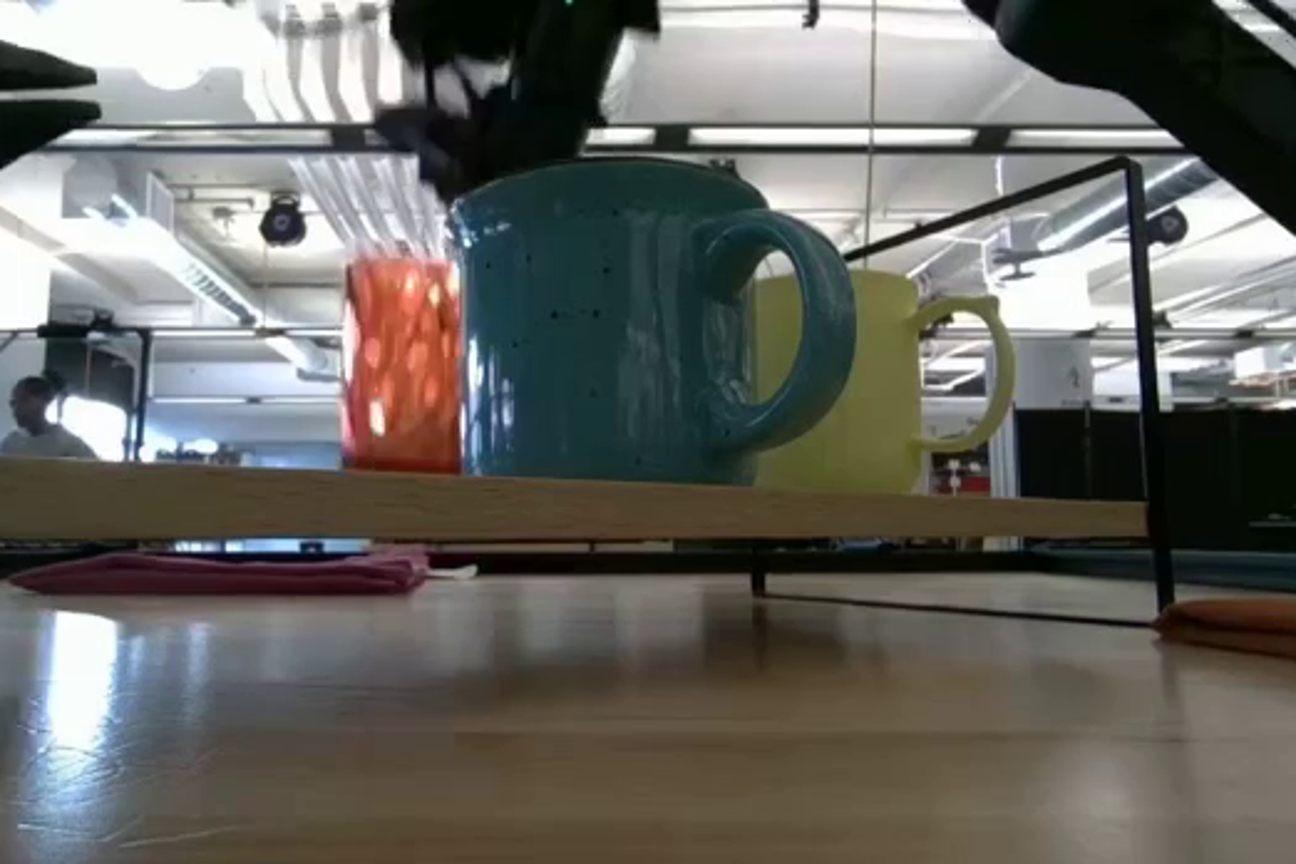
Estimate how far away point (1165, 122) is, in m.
0.420
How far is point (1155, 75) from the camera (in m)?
0.404
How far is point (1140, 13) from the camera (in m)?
0.386
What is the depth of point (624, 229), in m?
0.507
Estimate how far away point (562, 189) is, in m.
0.468
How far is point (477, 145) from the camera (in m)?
0.414
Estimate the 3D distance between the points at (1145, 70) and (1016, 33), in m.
0.068
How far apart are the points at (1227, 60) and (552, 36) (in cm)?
33.0
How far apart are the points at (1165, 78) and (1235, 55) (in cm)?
2.7
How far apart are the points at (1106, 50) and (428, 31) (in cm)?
36.2
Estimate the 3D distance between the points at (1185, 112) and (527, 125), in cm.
33.3
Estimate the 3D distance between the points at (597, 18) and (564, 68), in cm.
3.4
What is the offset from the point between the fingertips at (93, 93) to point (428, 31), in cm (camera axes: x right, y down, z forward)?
18.0, -5.1, 3.4
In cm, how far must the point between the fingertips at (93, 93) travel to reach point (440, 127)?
20.7
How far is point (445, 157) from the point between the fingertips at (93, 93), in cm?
21.0
